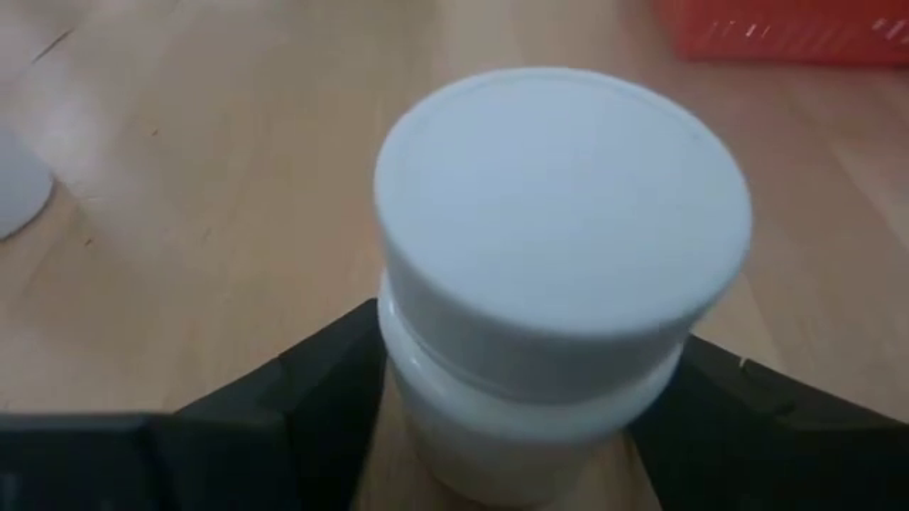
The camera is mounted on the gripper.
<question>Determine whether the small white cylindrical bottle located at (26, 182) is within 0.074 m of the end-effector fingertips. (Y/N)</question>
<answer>N</answer>
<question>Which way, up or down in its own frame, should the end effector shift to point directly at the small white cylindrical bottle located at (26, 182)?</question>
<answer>up</answer>
